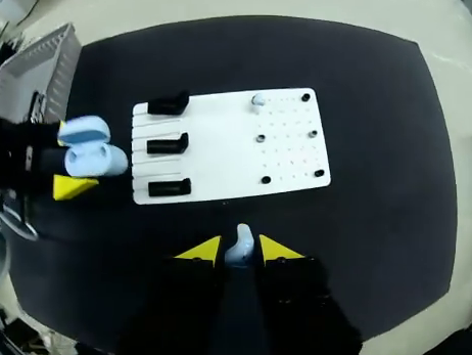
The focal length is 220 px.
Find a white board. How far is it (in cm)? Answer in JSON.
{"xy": [230, 156], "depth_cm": 30.8}
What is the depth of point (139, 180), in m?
0.294
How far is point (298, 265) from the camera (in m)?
0.085
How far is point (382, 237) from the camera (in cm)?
30.8
